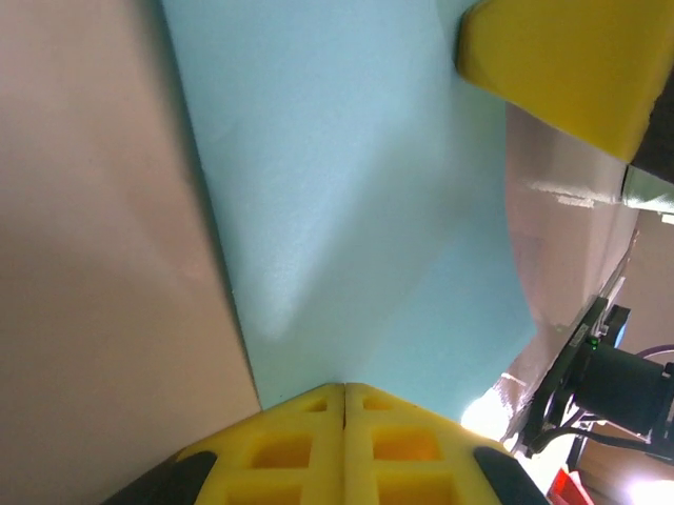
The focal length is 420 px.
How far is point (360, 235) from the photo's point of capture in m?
0.085

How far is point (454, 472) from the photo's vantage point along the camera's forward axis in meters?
0.059

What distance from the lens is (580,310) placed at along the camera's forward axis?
0.362 metres

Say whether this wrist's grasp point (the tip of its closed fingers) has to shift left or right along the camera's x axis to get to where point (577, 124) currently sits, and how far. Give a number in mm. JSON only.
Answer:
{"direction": "right", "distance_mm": 46}

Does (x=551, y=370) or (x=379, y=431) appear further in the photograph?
(x=551, y=370)

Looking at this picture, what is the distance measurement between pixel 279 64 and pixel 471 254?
0.093m

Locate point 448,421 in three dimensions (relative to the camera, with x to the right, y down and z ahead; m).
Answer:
(0.020, 0.030, 0.073)

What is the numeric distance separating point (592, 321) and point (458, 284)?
0.340 meters

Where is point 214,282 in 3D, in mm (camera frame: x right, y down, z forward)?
(-18, 5, 61)

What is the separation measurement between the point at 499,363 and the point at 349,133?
164 mm

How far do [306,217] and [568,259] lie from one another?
0.776ft

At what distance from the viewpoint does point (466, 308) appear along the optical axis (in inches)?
5.63

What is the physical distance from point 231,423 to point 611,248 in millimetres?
442

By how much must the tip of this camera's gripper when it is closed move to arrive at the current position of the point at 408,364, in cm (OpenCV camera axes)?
(1.9, -0.2, 2.7)

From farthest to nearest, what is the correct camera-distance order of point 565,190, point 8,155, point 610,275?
point 610,275 → point 565,190 → point 8,155

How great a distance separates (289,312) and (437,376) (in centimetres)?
8.5

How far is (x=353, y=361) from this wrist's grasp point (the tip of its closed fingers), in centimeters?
1.0

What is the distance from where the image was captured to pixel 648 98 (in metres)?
0.073

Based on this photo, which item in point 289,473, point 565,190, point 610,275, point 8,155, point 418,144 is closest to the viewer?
point 8,155

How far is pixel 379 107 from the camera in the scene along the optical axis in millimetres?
78

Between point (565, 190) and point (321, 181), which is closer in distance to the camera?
point (321, 181)

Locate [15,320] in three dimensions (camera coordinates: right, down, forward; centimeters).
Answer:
(-3.4, 0.7, 4.4)

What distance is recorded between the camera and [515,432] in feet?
0.949

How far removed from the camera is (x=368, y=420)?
0.074 metres

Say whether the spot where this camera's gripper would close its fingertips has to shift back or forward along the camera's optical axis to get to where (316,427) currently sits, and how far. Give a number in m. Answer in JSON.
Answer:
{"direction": "back", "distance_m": 0.022}

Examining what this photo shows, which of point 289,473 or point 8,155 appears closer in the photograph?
point 8,155

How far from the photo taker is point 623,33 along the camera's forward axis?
0.071 metres
